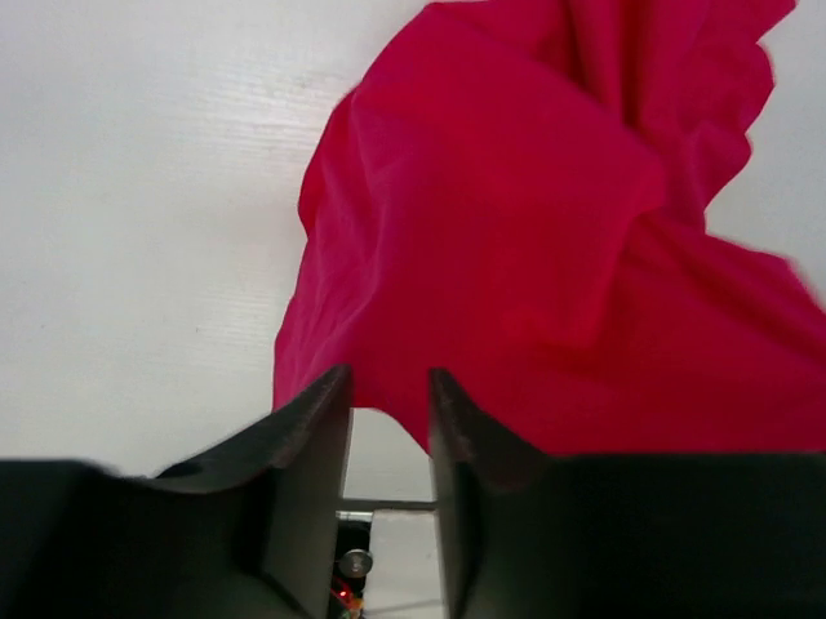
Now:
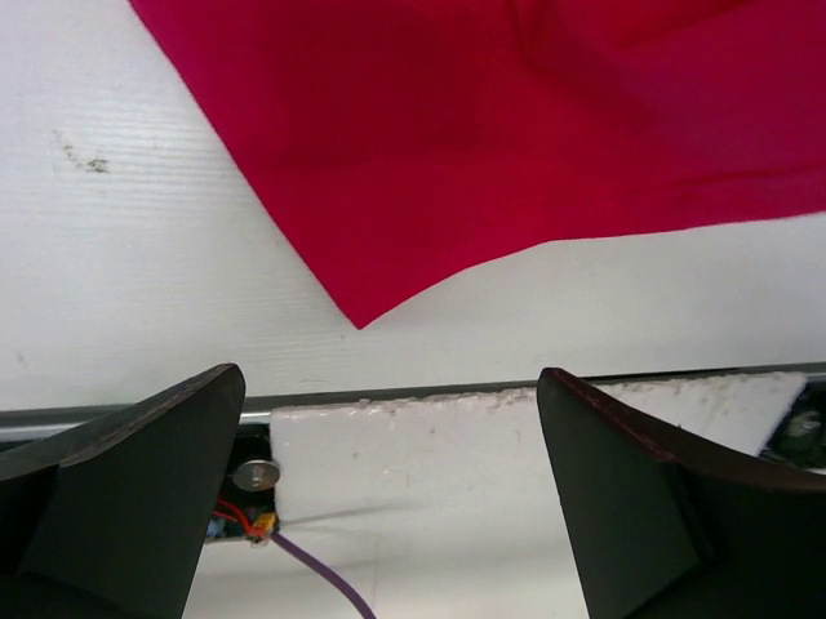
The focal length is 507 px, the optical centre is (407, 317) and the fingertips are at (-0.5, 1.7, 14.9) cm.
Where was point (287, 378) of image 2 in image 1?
[390, 487]
